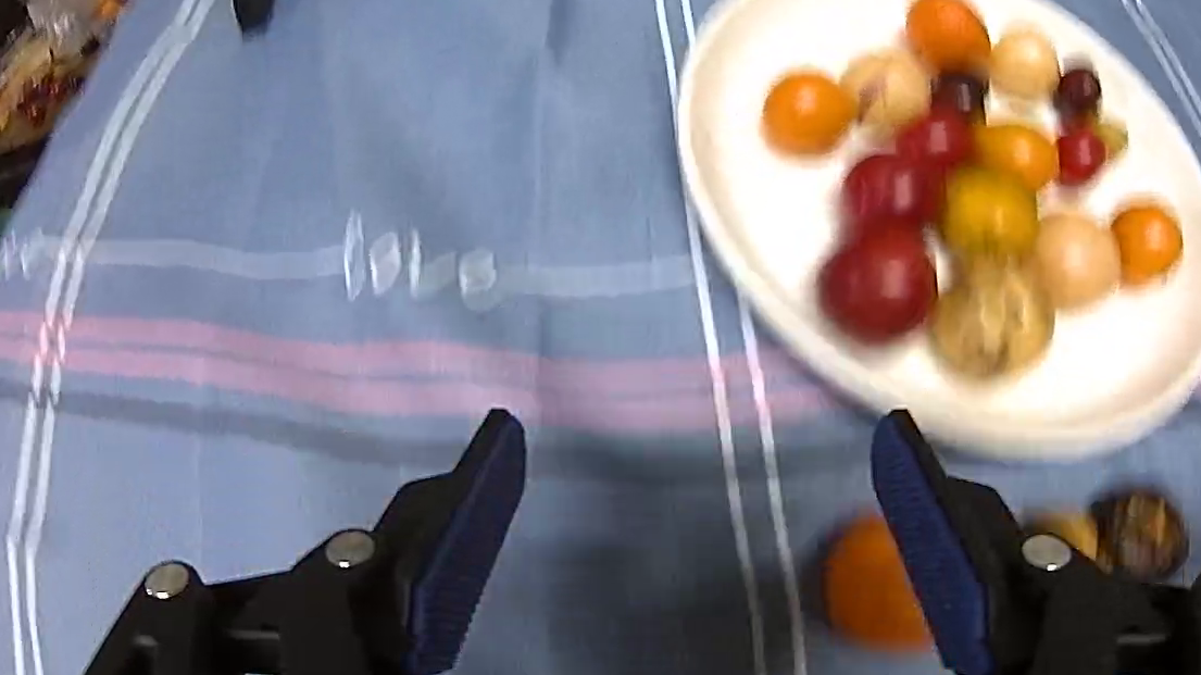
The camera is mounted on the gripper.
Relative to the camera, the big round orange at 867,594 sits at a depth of 16 cm.
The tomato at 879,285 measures 4 cm across.
